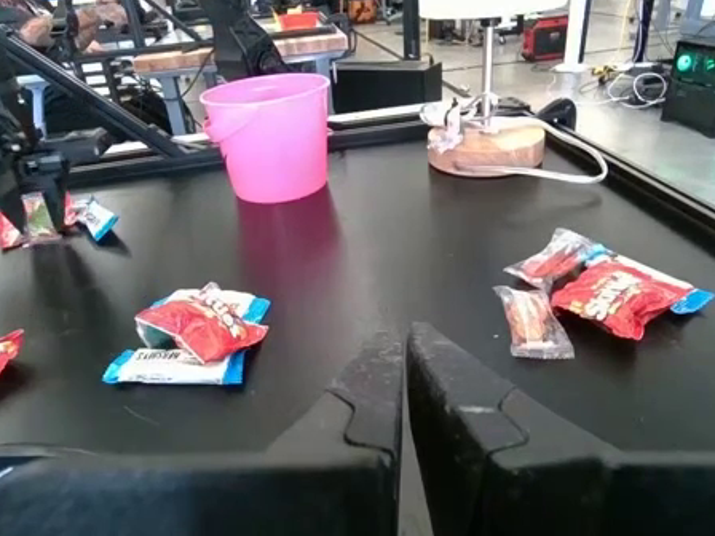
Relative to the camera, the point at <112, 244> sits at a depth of 53 cm.
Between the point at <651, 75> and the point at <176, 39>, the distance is 300 cm.
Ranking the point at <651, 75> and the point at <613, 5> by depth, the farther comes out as the point at <613, 5>.
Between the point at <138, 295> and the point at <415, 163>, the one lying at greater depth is the point at <415, 163>.
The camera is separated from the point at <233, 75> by 68 cm.
